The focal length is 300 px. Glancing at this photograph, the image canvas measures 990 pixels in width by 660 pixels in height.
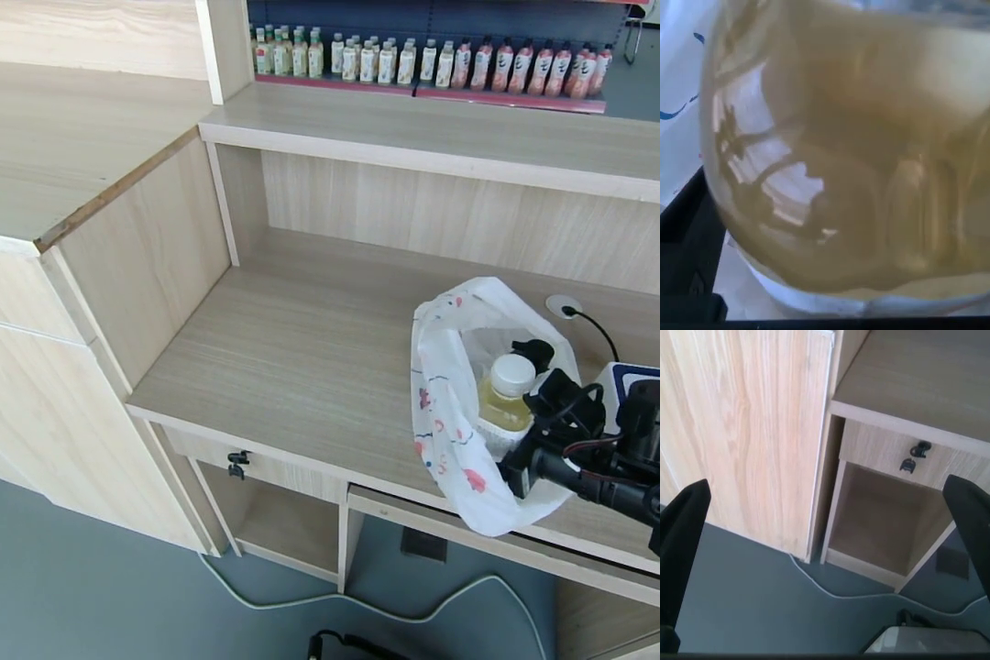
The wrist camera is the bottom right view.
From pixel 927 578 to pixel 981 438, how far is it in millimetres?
763

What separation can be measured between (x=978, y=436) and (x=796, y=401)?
1.011ft

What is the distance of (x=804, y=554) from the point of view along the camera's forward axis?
1.003m

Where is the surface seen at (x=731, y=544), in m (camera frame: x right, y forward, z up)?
(-0.375, 1.152, -0.195)

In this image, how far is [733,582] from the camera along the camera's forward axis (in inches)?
41.59

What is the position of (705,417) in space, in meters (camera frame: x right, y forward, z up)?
(-0.273, 0.658, 0.176)

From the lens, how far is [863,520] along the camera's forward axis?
1.095m

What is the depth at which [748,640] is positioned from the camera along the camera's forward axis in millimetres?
944

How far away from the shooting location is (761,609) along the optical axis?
3.308 feet

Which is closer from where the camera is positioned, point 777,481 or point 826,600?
point 777,481

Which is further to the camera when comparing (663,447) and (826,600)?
(826,600)

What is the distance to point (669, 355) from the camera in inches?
22.14

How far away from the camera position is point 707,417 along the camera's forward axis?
654 mm

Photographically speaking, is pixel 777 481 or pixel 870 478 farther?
pixel 870 478

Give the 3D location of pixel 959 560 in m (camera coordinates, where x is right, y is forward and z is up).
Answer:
(0.493, 1.155, -0.244)

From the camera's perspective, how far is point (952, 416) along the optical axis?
522 mm

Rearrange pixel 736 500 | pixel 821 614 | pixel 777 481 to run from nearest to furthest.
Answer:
pixel 777 481 < pixel 736 500 < pixel 821 614

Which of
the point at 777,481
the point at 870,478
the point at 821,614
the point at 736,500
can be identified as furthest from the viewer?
the point at 870,478

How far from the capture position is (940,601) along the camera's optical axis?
3.576 feet

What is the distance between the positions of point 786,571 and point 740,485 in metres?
0.434

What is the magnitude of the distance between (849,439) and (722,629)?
769 millimetres

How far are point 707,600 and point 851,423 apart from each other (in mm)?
816

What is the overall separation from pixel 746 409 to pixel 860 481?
675mm
